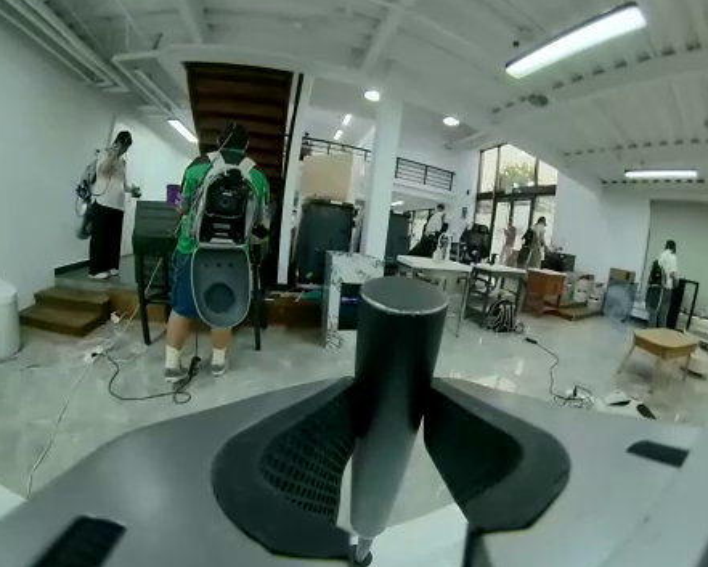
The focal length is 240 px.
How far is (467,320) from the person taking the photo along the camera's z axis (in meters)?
3.076

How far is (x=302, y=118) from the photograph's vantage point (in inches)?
91.53

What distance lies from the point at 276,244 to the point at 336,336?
1224 millimetres

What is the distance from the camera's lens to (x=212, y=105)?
237.9 cm

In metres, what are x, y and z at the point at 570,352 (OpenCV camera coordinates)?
(2.454, 0.868, 2.122)

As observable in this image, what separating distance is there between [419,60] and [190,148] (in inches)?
176.90

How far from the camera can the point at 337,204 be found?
8.286ft

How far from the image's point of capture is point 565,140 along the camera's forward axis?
8.195ft

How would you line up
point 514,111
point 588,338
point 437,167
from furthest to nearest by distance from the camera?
1. point 437,167
2. point 588,338
3. point 514,111

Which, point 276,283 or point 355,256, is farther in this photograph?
point 276,283

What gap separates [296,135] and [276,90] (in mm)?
732

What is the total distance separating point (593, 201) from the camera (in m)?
3.745

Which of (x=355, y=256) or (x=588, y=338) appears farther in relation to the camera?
(x=588, y=338)

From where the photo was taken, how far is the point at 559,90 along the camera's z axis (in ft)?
4.934

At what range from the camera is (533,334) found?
2.617 m

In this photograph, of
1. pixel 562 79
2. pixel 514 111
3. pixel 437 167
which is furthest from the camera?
pixel 437 167

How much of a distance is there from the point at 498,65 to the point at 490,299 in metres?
2.778

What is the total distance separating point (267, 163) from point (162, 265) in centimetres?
222.9

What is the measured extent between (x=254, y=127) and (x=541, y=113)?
357.3cm

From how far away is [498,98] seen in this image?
212.7cm

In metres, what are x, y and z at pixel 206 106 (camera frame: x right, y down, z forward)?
(-1.910, -2.123, 2.364)

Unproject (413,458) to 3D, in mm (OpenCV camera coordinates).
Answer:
(271, 881, 1057)

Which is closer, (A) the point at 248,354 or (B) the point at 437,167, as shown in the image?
(A) the point at 248,354
